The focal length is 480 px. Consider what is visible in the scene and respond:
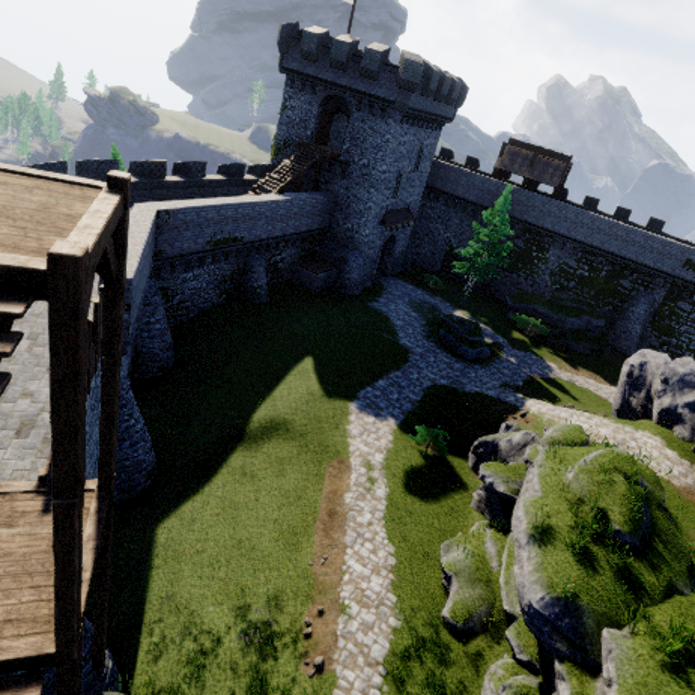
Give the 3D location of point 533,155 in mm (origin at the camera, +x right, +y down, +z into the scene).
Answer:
(16969, -17510, 41525)

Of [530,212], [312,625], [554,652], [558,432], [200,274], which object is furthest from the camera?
[530,212]

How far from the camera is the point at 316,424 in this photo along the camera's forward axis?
23.7 metres

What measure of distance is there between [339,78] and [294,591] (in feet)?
105

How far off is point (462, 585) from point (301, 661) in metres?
5.58

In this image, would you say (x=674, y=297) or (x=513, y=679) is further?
(x=674, y=297)

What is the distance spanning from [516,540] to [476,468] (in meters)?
7.56

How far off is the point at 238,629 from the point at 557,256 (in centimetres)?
3961

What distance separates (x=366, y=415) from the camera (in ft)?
79.9

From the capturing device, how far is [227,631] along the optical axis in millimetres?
15451

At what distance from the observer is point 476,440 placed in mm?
23598

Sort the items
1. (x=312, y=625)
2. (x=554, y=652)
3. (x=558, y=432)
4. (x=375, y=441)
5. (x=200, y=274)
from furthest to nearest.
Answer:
(x=200, y=274) > (x=375, y=441) > (x=558, y=432) > (x=312, y=625) > (x=554, y=652)

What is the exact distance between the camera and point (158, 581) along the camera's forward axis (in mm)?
17207

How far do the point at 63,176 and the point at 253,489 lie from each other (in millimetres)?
16198

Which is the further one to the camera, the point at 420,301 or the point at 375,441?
the point at 420,301

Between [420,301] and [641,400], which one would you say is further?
[420,301]

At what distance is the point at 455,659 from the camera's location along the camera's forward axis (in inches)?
581

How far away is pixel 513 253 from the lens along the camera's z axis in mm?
44884

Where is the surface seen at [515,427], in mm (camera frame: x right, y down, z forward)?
(7797, 3659, 21840)

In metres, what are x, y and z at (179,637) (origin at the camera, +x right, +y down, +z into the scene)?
(-4.93, 8.61, 15.46)

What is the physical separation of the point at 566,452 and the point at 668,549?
14.3 feet

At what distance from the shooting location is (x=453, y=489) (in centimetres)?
2103

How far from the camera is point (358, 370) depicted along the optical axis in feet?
91.3
